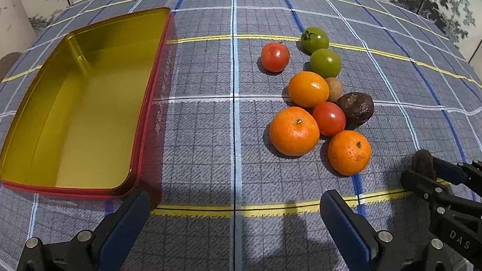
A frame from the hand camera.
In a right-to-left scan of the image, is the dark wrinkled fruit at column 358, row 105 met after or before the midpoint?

before

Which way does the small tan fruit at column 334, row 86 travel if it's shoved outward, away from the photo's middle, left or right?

right

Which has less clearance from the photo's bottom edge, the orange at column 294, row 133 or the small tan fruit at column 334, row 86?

the orange

